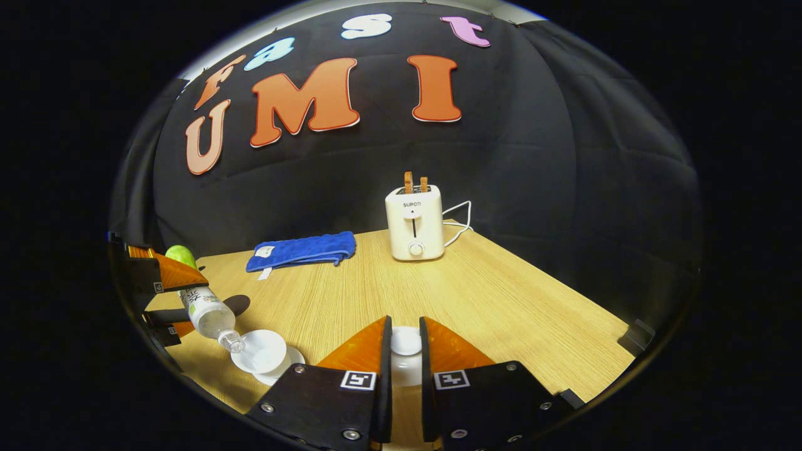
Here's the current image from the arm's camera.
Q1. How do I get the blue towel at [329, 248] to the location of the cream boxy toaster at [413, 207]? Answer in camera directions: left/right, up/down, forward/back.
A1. Right by 23.3 cm, up by 11.3 cm and back by 13.0 cm

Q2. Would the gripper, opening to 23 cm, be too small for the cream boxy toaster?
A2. Nope

